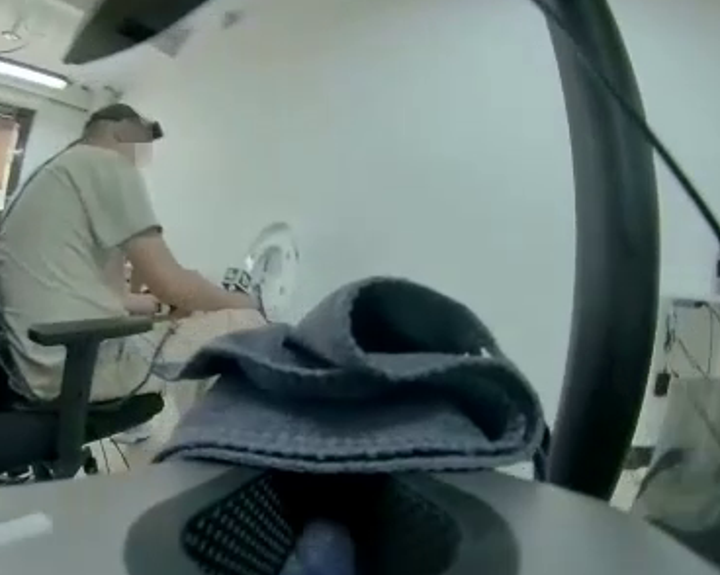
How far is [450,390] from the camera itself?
0.287ft

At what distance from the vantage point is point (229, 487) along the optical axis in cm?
6.4

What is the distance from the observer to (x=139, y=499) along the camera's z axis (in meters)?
0.05

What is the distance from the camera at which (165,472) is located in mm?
61

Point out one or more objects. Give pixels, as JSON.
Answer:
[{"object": "post", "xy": [599, 186]}, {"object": "cloth", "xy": [362, 382]}]

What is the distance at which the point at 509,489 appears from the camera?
6.4 centimetres

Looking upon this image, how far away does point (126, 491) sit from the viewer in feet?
0.16

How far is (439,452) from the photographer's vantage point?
0.237 ft

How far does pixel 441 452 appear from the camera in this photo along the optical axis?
0.238ft

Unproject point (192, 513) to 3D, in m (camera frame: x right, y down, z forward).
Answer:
(-0.037, 0.051, 0.051)

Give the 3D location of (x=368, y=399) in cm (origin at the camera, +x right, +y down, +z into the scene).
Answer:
(0.3, 3.4, 8.7)
